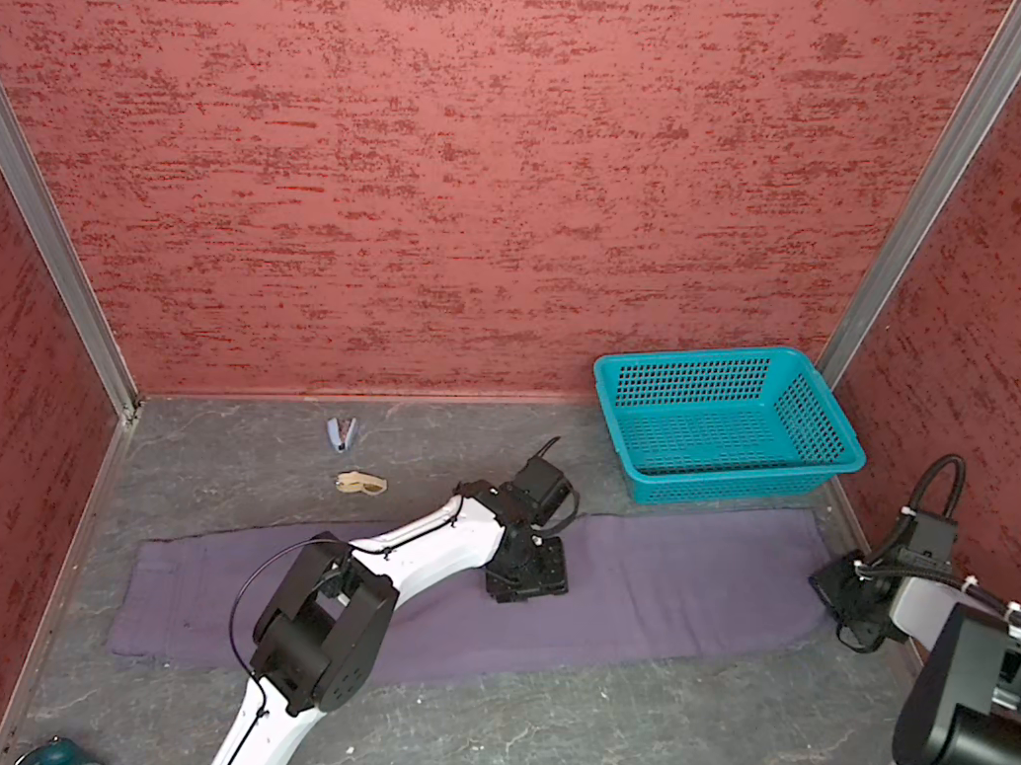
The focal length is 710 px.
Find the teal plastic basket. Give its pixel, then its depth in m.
(725, 420), 1.214 m
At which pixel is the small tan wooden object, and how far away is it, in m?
(353, 481), 1.104 m
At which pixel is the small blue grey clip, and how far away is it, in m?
(339, 430), 1.171 m
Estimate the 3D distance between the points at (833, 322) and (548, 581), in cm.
68.1
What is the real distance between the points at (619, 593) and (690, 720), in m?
0.186
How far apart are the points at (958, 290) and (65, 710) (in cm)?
126.7
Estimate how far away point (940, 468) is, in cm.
78.2
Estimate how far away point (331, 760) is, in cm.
85.7
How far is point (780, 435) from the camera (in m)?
1.185
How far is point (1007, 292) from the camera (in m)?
0.855
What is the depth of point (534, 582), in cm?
89.1
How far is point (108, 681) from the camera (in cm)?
92.2
